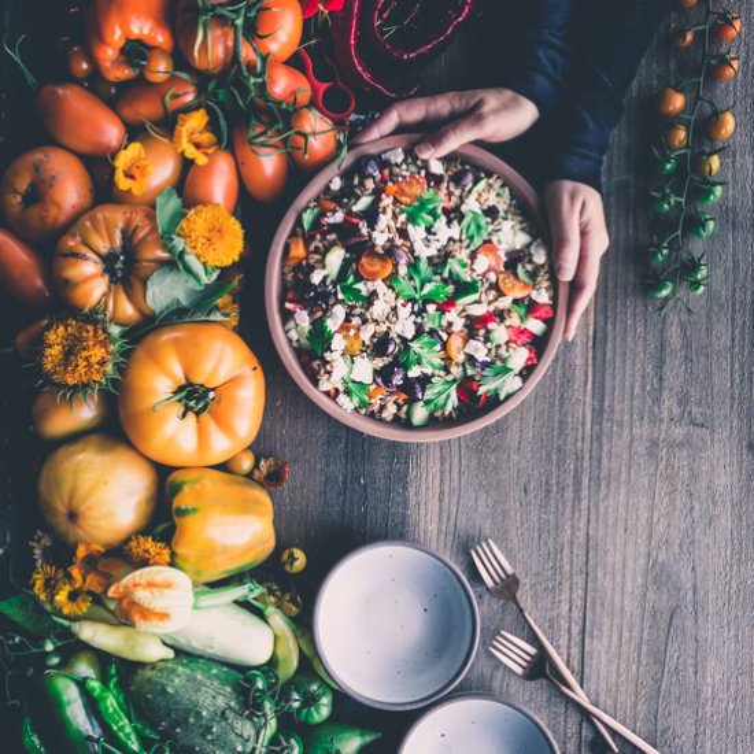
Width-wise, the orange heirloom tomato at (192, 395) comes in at 11.5 cm.
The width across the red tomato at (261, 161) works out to 3.8 cm.
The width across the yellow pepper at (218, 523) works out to 8.5 cm.
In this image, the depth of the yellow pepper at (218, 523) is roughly 90.1 cm.
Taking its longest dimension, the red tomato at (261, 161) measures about 6.5 cm.
